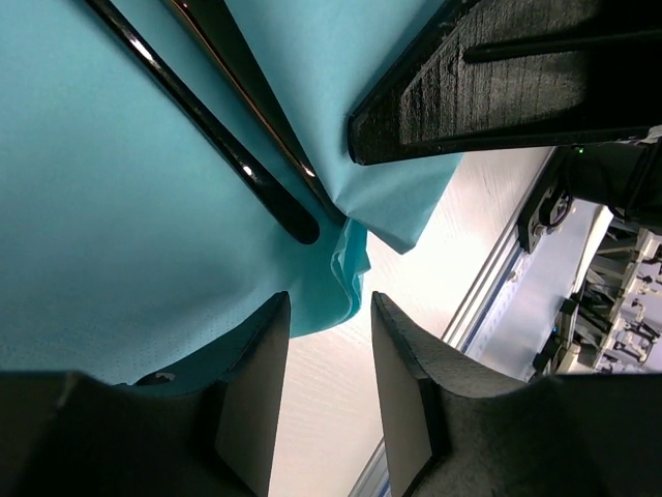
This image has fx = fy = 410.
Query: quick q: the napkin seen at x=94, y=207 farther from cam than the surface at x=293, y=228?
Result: No.
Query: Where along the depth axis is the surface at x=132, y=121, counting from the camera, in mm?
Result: I'd say 109 mm.
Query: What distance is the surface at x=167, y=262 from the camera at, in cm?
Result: Its depth is about 13.1 cm.
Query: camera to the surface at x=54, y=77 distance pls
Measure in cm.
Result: Around 9.4 cm.
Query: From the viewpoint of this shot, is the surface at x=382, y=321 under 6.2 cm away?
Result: No.
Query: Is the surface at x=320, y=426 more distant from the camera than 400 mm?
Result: No.
